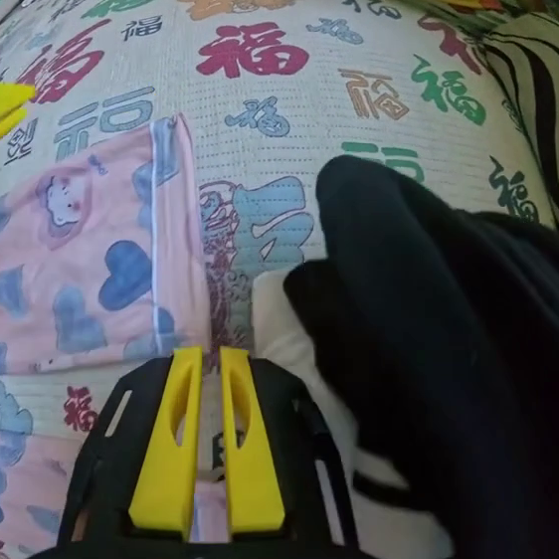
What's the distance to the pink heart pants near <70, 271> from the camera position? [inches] 8.1 inches from the camera.
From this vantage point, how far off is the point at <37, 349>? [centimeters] I'd say 19.1 centimeters.
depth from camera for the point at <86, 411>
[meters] Looks like 0.184 meters.
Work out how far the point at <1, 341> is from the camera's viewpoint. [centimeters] Estimated at 18.9 centimeters.
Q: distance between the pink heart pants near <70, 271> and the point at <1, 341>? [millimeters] I get 119 millimeters.
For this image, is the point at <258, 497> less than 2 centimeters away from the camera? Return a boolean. False
